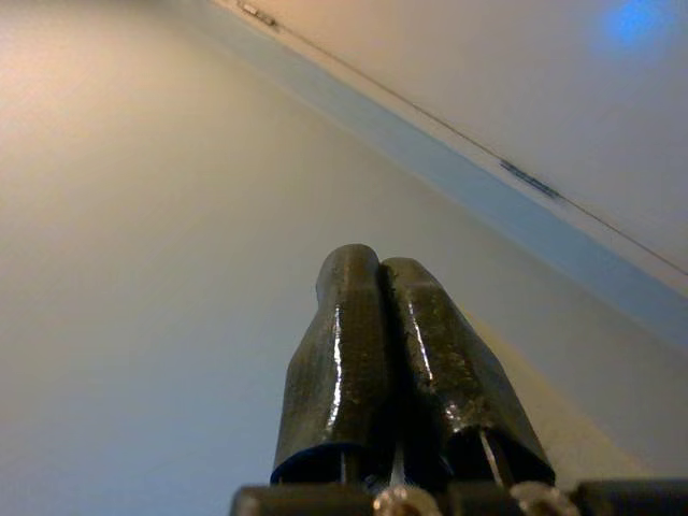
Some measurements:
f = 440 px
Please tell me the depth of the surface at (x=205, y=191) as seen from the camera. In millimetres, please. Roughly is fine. Roughly 885 millimetres.
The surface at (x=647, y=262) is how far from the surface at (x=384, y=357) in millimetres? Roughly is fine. Roughly 1041 millimetres.
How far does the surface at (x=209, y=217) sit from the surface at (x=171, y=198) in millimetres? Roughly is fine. Roughly 86 millimetres.
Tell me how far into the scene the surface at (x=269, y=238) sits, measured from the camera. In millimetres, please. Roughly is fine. Roughly 853 millimetres.
